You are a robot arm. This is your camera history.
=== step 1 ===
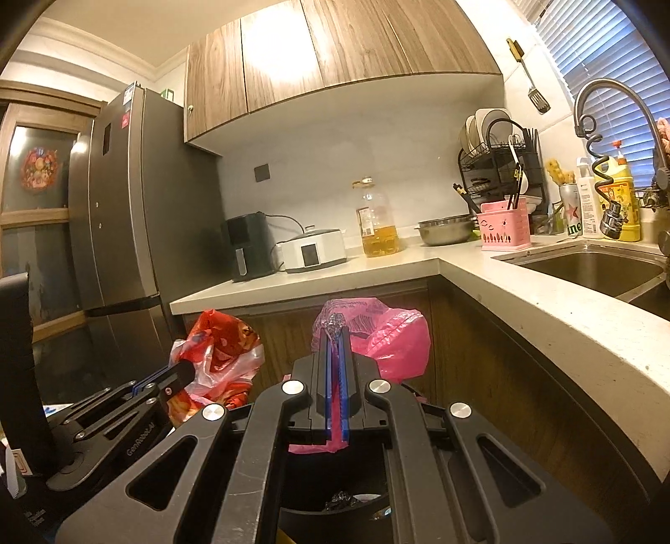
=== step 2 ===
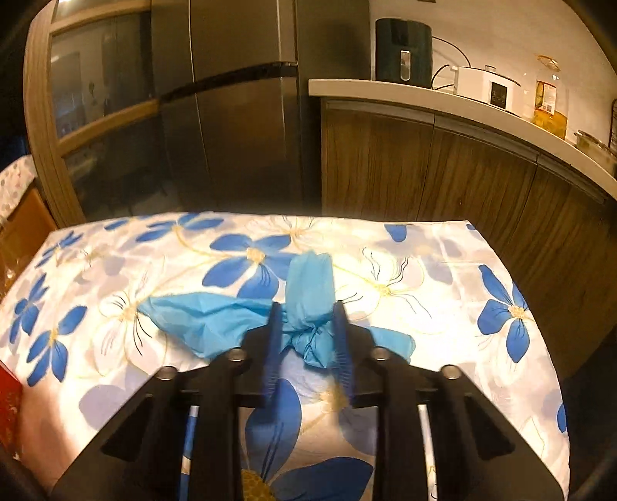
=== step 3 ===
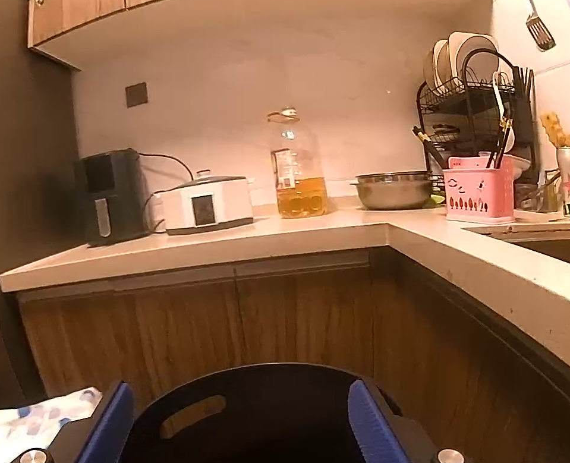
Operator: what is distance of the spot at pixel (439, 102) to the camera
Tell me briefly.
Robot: 115.9 centimetres or so.
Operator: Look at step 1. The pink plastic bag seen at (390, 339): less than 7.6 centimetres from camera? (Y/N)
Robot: N
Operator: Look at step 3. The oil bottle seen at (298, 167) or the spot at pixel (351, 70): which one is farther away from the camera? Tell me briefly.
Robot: the spot at pixel (351, 70)
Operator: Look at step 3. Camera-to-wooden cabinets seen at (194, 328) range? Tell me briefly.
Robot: About 79.9 centimetres.
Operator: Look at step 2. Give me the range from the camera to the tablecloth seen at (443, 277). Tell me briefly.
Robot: Its depth is about 19.5 centimetres.
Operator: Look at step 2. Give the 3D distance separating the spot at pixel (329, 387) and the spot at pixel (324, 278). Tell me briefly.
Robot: Close to 6.5 centimetres.
